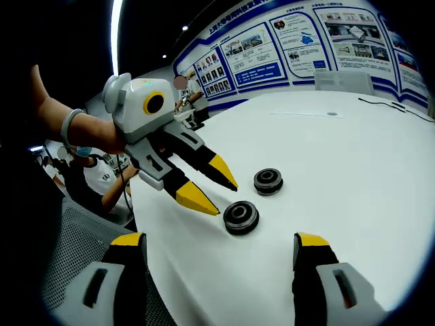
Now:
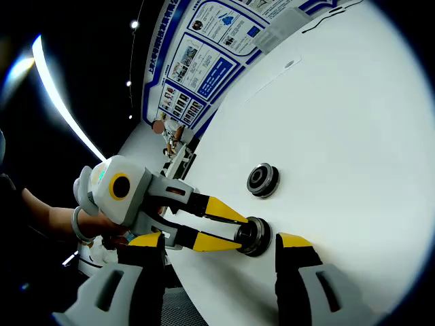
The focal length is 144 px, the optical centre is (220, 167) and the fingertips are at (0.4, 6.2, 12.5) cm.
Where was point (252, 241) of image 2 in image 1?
[240, 221]
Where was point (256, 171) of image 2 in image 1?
[268, 171]
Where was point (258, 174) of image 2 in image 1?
[269, 174]
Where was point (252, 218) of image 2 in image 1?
[251, 204]
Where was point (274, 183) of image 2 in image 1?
[276, 188]
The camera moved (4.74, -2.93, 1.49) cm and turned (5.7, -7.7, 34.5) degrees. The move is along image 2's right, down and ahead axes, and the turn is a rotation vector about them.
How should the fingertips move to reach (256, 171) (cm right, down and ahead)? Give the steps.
Match in image 1: (268, 171)
Lens distortion: small
With the camera's turn undone = (268, 171) rotated by (-5.7, 7.7, -34.5) degrees = (287, 150)
Parallax in x = 287 - 256 = 31 px
Pixels from centre = 287 - 220 = 67 px
Depth = (focal length * move right - pixels from centre * move ahead) / parallax = (144 * 4.74 - 67 * 1.49) / 31 = (682.56 - 99.83) / 31 = 582.73 / 31 = 18.8 cm
Right of the camera = (x - centre x) * depth / focal length = (256 - 220) * 18.8 / 144 = 4.7 cm
Down from the camera = (y - centre y) * depth / focal length = (171 - 167) * 18.8 / 144 = 0.5 cm
Offset = (right, down, depth) - fingertips = (4.7, 0.5, 18.8) - (0.4, 6.2, 12.5) = (4.3, -5.7, 6.3) cm
Between the fingers? no
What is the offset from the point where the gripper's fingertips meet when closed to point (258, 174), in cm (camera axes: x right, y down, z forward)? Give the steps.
Match in image 1: (269, 174)
Lens distortion: small
With the camera's turn undone = (269, 174) rotated by (-5.7, 7.7, -34.5) degrees = (290, 152)
Parallax in x = 290 - 258 = 32 px
Pixels from centre = 290 - 220 = 70 px
Depth = (focal length * move right - pixels from centre * move ahead) / parallax = (144 * 4.74 - 70 * 1.49) / 32 = (682.56 - 104.3) / 32 = 578.26 / 32 = 18.1 cm
Right of the camera = (x - centre x) * depth / focal length = (258 - 220) * 18.1 / 144 = 4.8 cm
Down from the camera = (y - centre y) * depth / focal length = (174 - 167) * 18.1 / 144 = 0.9 cm
Offset = (right, down, depth) - fingertips = (4.8, 0.9, 18.1) - (0.4, 6.2, 12.5) = (4.4, -5.3, 5.6) cm
Between the fingers? no
